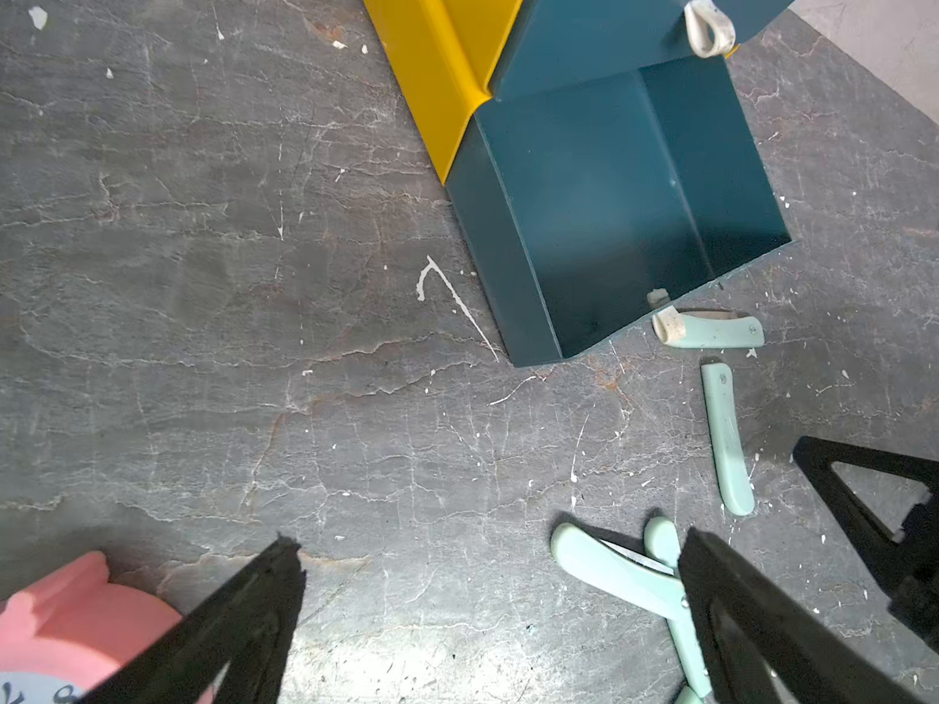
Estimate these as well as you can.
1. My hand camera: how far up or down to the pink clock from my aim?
Down: 0.050 meters
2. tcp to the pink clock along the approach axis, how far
0.010 meters
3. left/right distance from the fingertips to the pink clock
Left: 0.144 meters
